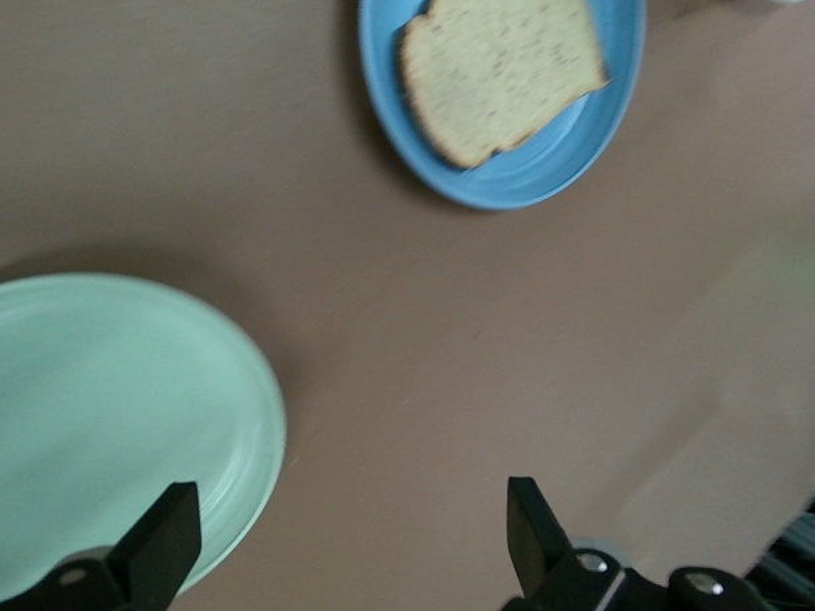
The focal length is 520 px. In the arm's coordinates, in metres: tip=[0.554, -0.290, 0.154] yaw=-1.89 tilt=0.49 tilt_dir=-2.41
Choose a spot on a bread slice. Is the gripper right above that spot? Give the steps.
Bread slice: at (501, 54)
Spot straight below the gripper: (255, 323)
Offset right in the picture ≈ 0.155 m
Offset up in the picture ≈ 0.147 m
Picture right, in the arm's axes = (cos(yaw), sin(yaw)) = (cos(-1.89), sin(-1.89)) = (-0.314, -0.949)
Picture up, in the arm's axes = (-sin(yaw), cos(yaw)) = (0.949, -0.314)
Move = offset right × picture right + offset up × picture up = 0.155 × (-0.314, -0.949) + 0.147 × (0.949, -0.314) = (0.091, -0.193) m
Goal = tip + move = (0.554, -0.290) + (0.091, -0.193) = (0.645, -0.483) m
Length of the move = √(0.091² + (-0.193)²) = 0.213 m
Lined up (within 0.02 m)? 0.213 ≥ 0.02, so no
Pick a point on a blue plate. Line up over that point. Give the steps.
Blue plate: at (547, 168)
Spot straight below the gripper: (255, 323)
Offset right in the picture ≈ 0.198 m
Offset up in the picture ≈ 0.079 m
Picture right, in the arm's axes = (cos(yaw), sin(yaw)) = (cos(-1.89), sin(-1.89)) = (-0.314, -0.949)
Picture up, in the arm's axes = (-sin(yaw), cos(yaw)) = (0.949, -0.314)
Move = offset right × picture right + offset up × picture up = 0.198 × (-0.314, -0.949) + 0.079 × (0.949, -0.314) = (0.013, -0.213) m
Goal = tip + move = (0.554, -0.290) + (0.013, -0.213) = (0.567, -0.503) m
Length of the move = √(0.013² + (-0.213)²) = 0.213 m
Already lined up (within 0.02 m)? 0.213 ≥ 0.02, so no
